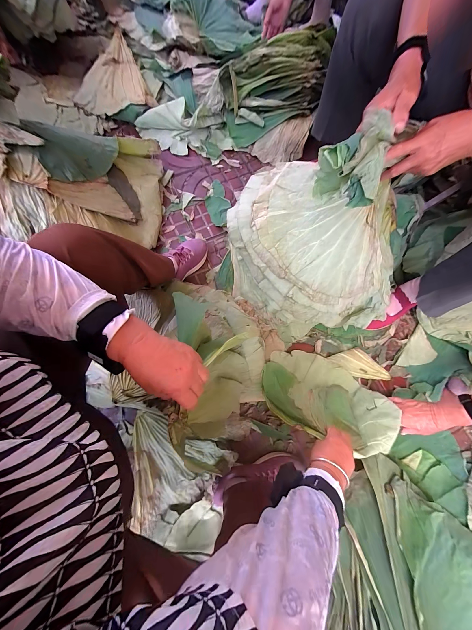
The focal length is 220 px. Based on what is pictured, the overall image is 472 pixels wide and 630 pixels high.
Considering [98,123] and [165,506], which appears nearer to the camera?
[165,506]

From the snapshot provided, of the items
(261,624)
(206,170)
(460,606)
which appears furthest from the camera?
(206,170)

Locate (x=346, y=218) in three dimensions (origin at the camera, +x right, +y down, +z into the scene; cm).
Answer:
(25.9, -22.7, 52.2)

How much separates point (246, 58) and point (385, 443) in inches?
48.83

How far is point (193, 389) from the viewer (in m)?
0.291

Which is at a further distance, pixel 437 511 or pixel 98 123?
pixel 98 123

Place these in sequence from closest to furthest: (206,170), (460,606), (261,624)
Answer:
(261,624) < (460,606) < (206,170)

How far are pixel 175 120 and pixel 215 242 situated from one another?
49.2 centimetres

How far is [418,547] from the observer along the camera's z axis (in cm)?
44.5

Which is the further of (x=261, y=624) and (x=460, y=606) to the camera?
(x=460, y=606)

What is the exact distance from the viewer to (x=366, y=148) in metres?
0.376

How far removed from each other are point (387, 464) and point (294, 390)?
274 millimetres

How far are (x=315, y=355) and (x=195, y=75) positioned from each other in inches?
43.78

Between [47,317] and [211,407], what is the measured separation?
31.4 cm

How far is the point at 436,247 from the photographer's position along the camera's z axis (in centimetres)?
69.9

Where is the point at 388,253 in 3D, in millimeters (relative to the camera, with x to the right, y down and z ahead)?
(404, -163, 588)

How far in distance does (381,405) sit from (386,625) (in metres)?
0.378

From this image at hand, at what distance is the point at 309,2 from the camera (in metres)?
0.933

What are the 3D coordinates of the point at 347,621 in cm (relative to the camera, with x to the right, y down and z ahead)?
(21.2, 58.0, 42.1)

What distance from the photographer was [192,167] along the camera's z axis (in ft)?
2.807

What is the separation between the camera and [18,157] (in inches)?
20.50

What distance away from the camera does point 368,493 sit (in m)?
0.478

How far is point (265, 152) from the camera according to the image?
849mm
